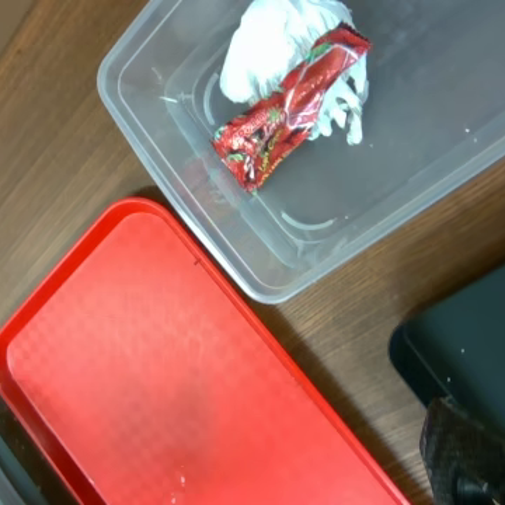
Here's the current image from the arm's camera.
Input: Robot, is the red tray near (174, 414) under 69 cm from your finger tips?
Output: Yes.
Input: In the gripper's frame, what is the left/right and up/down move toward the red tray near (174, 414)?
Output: Left 2.9 cm, down 24.7 cm.
